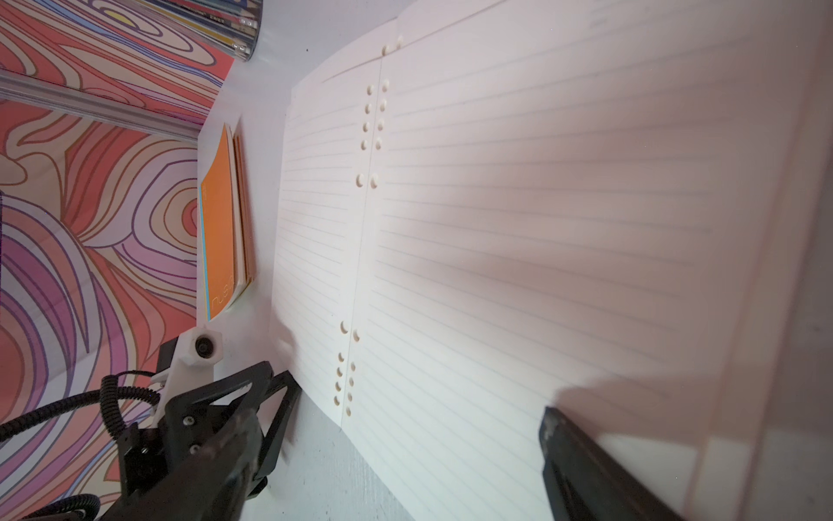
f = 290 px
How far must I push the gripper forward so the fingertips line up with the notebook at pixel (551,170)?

1.5 in.

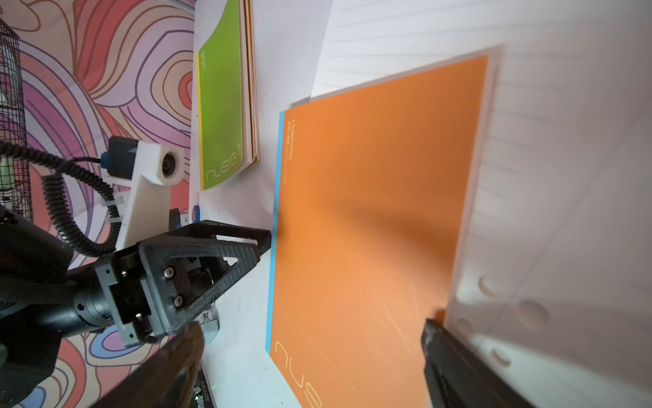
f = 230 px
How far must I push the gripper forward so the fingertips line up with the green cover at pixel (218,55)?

11.9 in.

